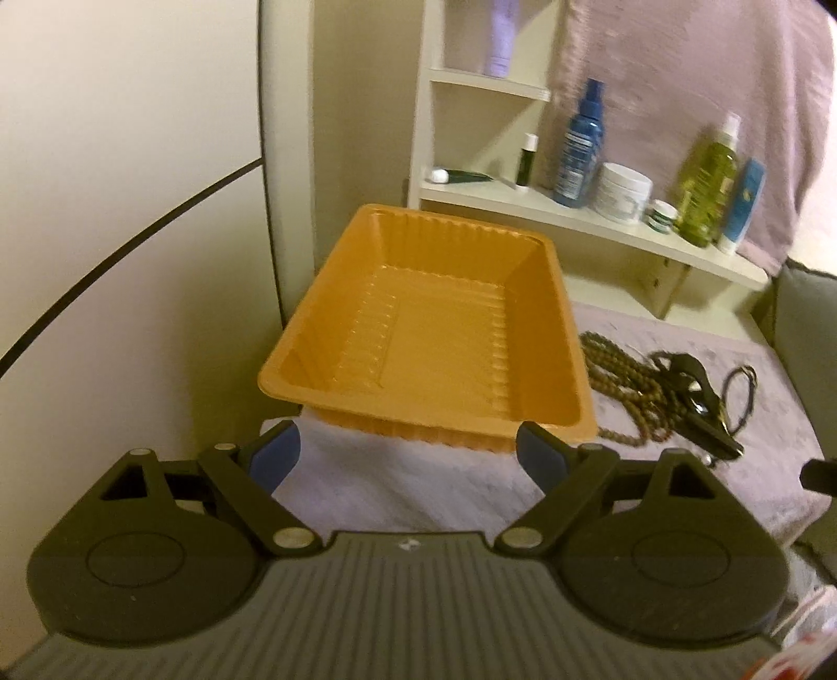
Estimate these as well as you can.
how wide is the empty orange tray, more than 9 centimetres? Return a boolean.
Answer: true
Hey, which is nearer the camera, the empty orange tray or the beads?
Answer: the empty orange tray
